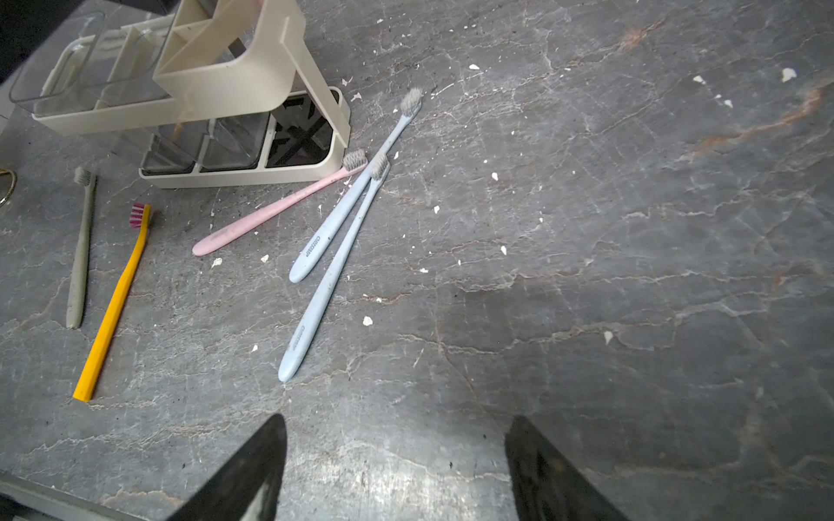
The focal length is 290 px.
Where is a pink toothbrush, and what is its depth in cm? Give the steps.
Pixel: (354, 161)
Opposite edges: (192, 250), (365, 156)
Size in the image = √((365 − 192)² + (250 − 156)²) = 197 px
True size ≈ 18.1 cm
Depth = focal length × true size / size in the image = 290 × 18.1 / 197 = 26.6 cm
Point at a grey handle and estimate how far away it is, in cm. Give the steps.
Pixel: (82, 248)
Opposite edges: (73, 328), (90, 180)
Size in the image = √((90 − 73)² + (328 − 180)²) = 149 px
True size ≈ 16.8 cm
Depth = focal length × true size / size in the image = 290 × 16.8 / 149 = 32.7 cm
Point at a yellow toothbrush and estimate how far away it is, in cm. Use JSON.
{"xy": [140, 212], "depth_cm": 30.0}
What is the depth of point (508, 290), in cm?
20.2
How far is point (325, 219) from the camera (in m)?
0.247
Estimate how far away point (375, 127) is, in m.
0.271
